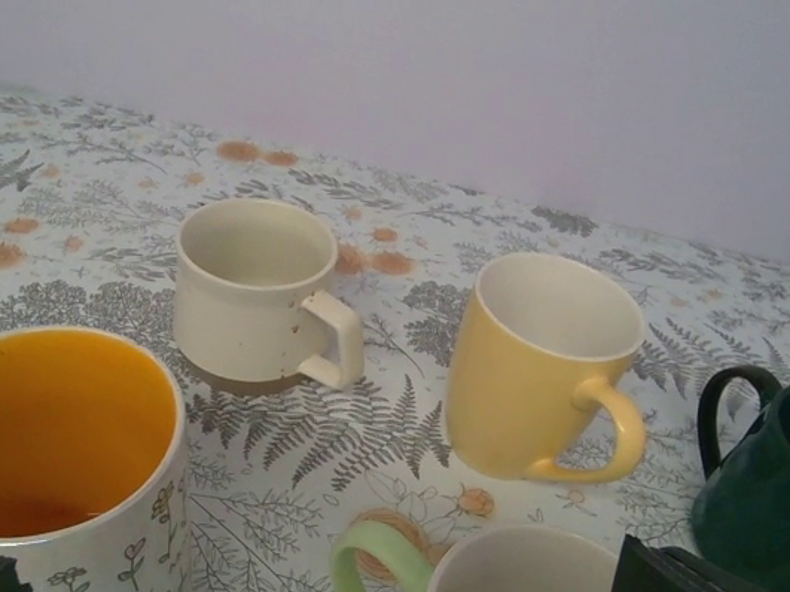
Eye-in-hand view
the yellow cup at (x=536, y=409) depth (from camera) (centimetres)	29
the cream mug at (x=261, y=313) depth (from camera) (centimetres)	33
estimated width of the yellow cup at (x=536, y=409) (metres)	0.08
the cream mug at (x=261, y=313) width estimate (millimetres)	83
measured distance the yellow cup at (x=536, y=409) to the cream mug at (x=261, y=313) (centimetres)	14
